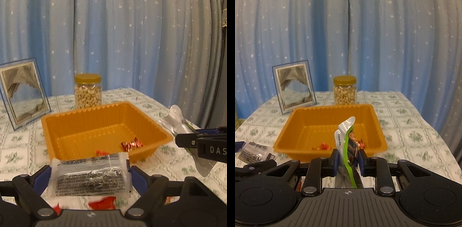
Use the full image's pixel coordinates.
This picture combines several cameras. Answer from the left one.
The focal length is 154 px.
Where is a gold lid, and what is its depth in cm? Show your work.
Location: (88, 78)
Edges: (74, 78), (101, 78)
Size in the image = 101 − 74 = 27 px
Actual size ≈ 9.0 cm
Distance = focal length × actual size / size in the image = 154 × 9.0 / 27 = 51.3 cm
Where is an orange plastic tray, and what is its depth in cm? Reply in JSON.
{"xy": [74, 123], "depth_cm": 43.2}
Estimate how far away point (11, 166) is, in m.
0.335
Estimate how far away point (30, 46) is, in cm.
65.7
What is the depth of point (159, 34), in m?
0.785
